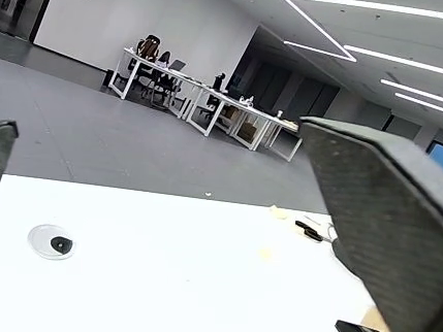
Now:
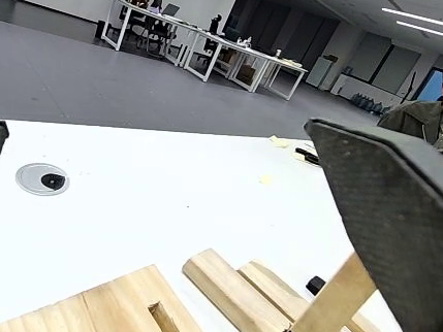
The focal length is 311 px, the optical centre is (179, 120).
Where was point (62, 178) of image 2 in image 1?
[70, 242]
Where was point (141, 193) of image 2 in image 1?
[143, 262]
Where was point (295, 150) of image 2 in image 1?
[295, 222]
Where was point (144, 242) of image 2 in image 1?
[143, 320]
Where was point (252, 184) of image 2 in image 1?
[251, 256]
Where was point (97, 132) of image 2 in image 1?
[103, 193]
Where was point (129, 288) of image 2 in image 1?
out of view
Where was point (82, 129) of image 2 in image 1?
[89, 189]
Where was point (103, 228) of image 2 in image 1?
[105, 301]
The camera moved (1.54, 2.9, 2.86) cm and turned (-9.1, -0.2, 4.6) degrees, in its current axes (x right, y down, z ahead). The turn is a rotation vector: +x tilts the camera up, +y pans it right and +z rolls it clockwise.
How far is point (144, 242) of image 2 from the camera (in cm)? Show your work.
Match in image 1: (143, 320)
Lens distortion: small
Corrected for the turn = (143, 320) rotated by (9.1, 0.2, -4.6) degrees = (160, 258)
Shift in x = 160 - 144 = 16 px
Pixels from centre = 160 - 179 = -19 px
Depth = (focal length · move right - pixels from centre · move ahead) / shift = (311 · 1.54 - (-19) · 2.86) / 16 = (478.94 - (-54.34)) / 16 = 533.28 / 16 = 33.3 cm
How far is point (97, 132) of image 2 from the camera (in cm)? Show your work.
Match in image 1: (103, 193)
Lens distortion: small
Corrected for the turn = (103, 193) rotated by (9.1, 0.2, -4.6) degrees = (110, 148)
Shift in y = 148 - 132 = 16 px
Pixels from centre = 148 - 120 = 28 px
Depth = (focal length · move down - pixels from centre · move ahead) / shift = (311 · 2.9 - 28 · 2.86) / 16 = (901.9 - 80.08) / 16 = 821.82 / 16 = 51.4 cm
